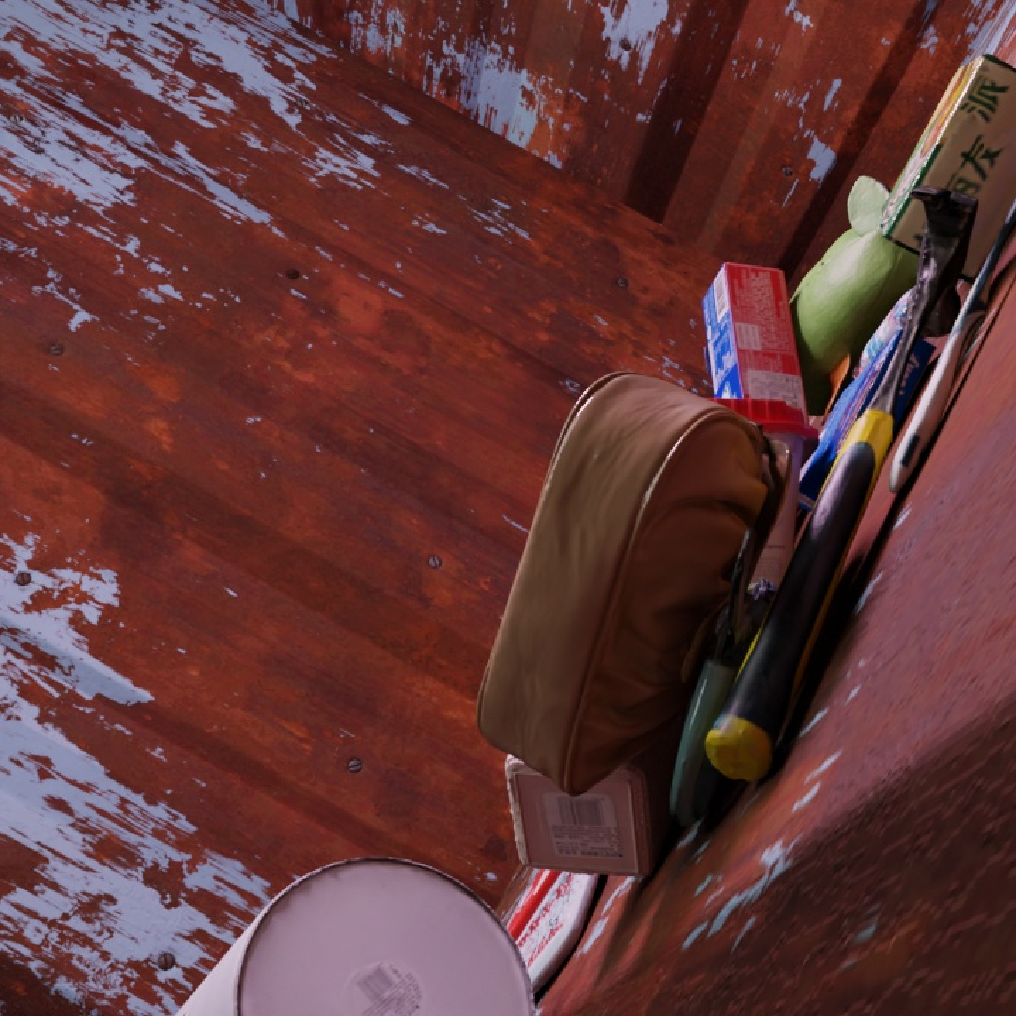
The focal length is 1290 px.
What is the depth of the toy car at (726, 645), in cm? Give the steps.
Edge pixels: (761, 579), (691, 730)
Actual span across the line of sight ≈ 9.2 cm
Span in pixels = √((761 − 691)² + (730 − 579)²) = 166 px
Distance = focal length × actual span ÷ span in pixels = 1290 × 9.2 ÷ 166 = 71.5 cm
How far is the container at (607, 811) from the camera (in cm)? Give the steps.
Edge pixels: (509, 803), (668, 803)
Actual span across the line of sight ≈ 9.1 cm
Span in pixels = 668 − 509 = 159 px
Distance = focal length × actual span ÷ span in pixels = 1290 × 9.1 ÷ 159 = 73.8 cm
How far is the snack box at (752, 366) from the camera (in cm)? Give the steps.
Edge pixels: (743, 263), (790, 499)
Actual span across the line of sight ≈ 19.0 cm
Span in pixels = √((790 − 743)² + (499 − 263)²) = 241 px
Distance = focal length × actual span ÷ span in pixels = 1290 × 19.0 ÷ 241 = 101.7 cm
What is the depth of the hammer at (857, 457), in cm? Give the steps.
Edge pixels: (958, 191), (734, 779)
Actual span across the line of sight ≈ 29.5 cm
Span in pixels = √((958 − 734)² + (779 − 191)²) = 629 px
Distance = focal length × actual span ÷ span in pixels = 1290 × 29.5 ÷ 629 = 60.5 cm
